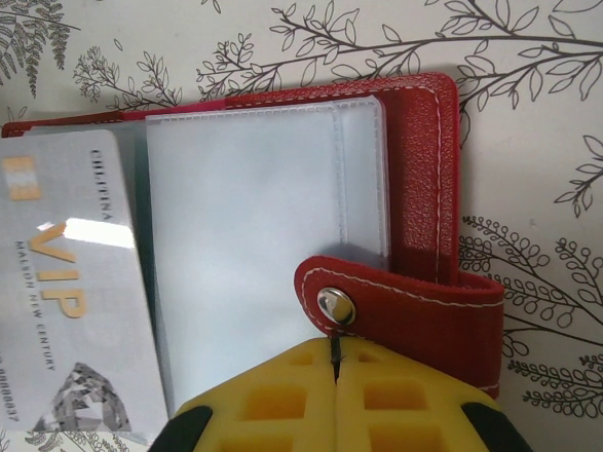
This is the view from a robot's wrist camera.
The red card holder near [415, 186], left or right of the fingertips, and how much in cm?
right by 1.7 centimeters

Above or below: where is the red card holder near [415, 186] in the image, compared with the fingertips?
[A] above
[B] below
A

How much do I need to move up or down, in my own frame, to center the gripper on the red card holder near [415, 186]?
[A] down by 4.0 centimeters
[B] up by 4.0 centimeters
B

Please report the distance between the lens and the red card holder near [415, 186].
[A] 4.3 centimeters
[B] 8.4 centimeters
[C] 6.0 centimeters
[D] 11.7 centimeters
B

